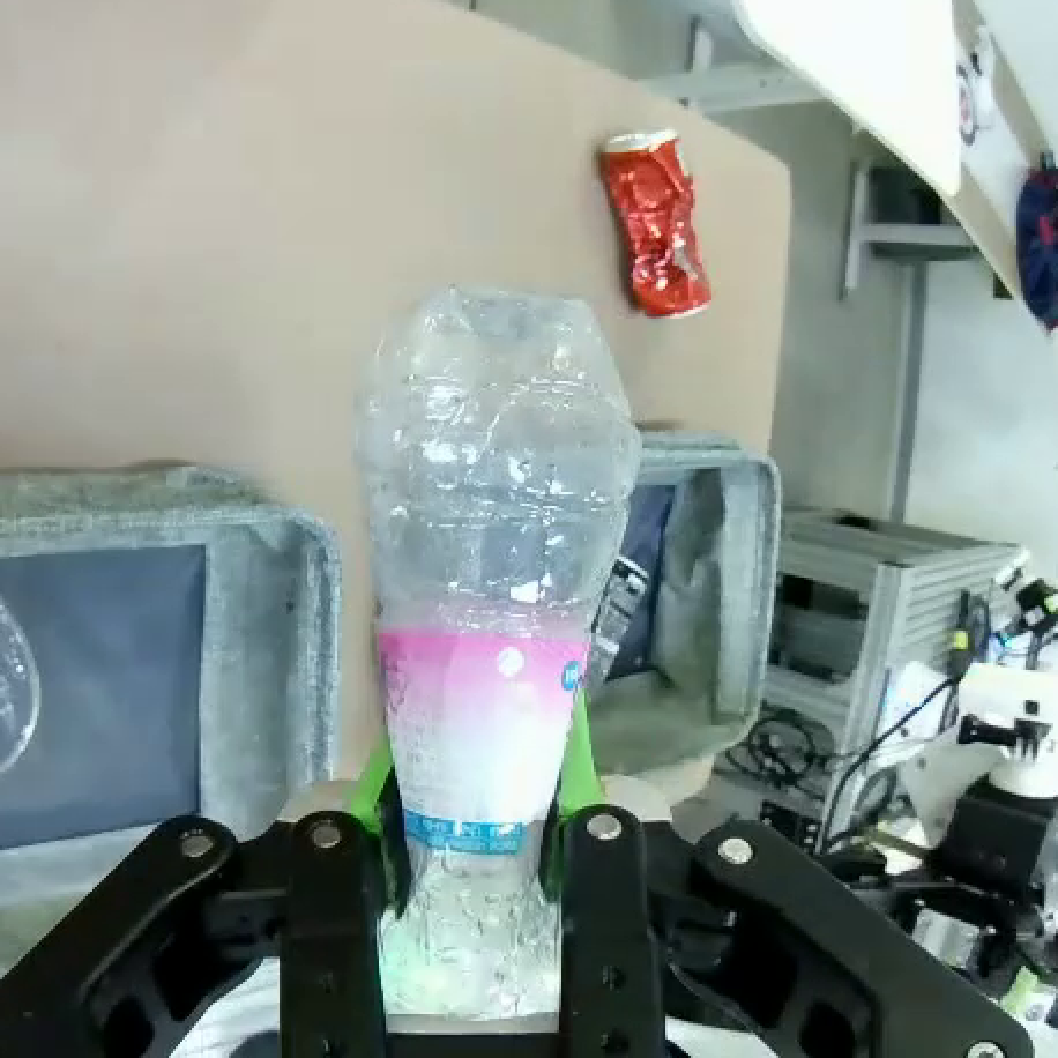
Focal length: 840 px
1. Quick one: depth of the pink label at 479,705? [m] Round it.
Looks like 0.11m.
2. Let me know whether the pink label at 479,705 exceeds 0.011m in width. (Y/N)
Y
